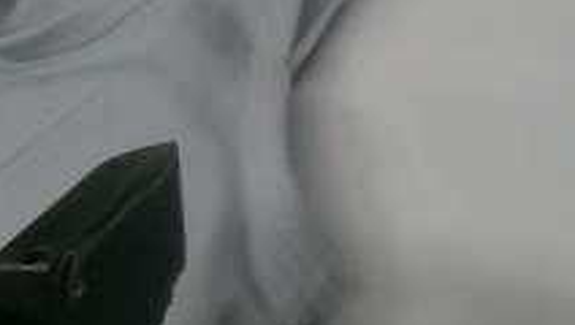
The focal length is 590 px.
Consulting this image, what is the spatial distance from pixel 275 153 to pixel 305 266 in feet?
0.135

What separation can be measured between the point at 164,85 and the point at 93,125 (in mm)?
33

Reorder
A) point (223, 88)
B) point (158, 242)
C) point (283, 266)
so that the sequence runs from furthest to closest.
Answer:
point (223, 88) → point (283, 266) → point (158, 242)

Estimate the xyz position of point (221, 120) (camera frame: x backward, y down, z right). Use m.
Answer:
(-0.222, -0.016, -0.024)

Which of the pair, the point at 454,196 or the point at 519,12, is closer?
the point at 454,196

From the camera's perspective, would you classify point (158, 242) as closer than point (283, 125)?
Yes

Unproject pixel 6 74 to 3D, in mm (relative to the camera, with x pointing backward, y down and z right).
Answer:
(-278, -40, -125)

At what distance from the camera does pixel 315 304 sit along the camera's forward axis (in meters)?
0.185

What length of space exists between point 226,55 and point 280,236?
8.6 cm

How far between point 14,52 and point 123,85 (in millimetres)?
65

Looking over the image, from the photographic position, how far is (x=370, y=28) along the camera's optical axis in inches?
10.39

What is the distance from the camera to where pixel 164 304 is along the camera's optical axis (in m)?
0.094

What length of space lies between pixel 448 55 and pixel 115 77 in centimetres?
14.0

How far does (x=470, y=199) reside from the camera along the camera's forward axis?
20.0cm

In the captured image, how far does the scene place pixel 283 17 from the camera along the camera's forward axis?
0.238 meters

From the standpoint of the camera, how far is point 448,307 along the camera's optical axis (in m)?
0.180

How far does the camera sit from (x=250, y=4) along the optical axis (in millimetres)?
249

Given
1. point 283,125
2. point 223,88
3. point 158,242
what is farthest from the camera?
point 223,88

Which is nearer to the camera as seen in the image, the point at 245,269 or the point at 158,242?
the point at 158,242

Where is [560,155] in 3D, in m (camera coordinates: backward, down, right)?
(-0.202, -0.002, 0.098)

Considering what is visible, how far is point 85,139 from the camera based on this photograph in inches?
9.54

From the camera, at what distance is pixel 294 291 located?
0.185m

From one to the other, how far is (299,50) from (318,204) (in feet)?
0.235
